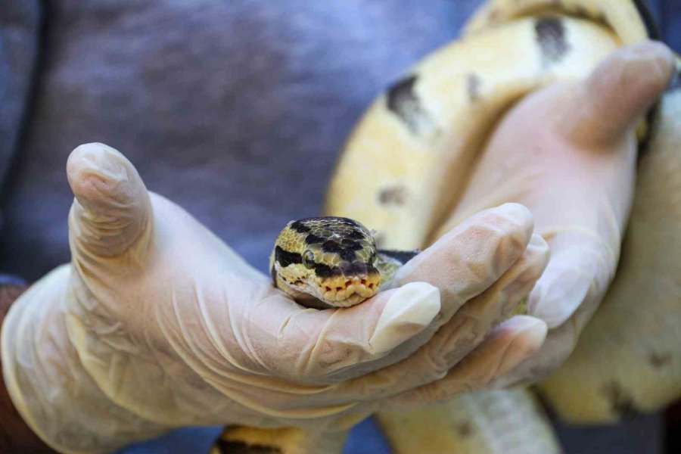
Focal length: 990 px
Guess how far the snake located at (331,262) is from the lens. The camera is 0.340 metres from the snake located at (331,262).
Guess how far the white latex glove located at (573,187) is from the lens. The camera is 0.450 metres from the white latex glove located at (573,187).
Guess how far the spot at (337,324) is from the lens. The camera is 0.343 metres from the spot at (337,324).
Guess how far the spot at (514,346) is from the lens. The camera is 0.372 metres from the spot at (514,346).
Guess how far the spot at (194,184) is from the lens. The camera is 0.617 metres from the spot at (194,184).
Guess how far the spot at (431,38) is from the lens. The camera is 0.663 metres from the spot at (431,38).
